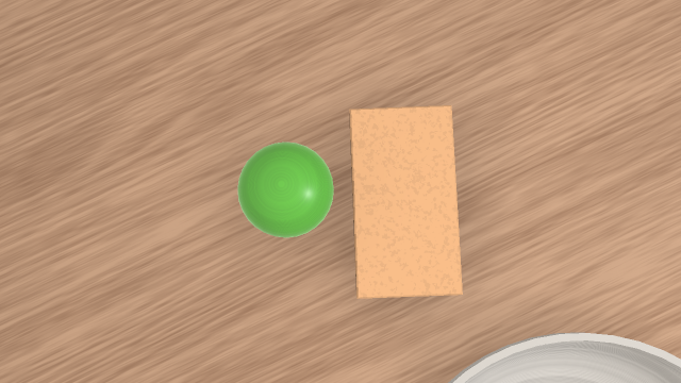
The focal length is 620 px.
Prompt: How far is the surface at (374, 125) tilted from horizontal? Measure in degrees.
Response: 0 deg

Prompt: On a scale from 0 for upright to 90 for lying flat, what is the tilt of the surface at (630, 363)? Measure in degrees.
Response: 36 deg

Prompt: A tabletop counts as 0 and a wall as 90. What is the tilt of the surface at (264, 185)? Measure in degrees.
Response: 20 deg

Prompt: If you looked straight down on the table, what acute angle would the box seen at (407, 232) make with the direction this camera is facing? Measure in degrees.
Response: 2 deg

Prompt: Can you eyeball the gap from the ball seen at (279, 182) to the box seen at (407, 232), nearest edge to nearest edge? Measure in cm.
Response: 1.0 cm

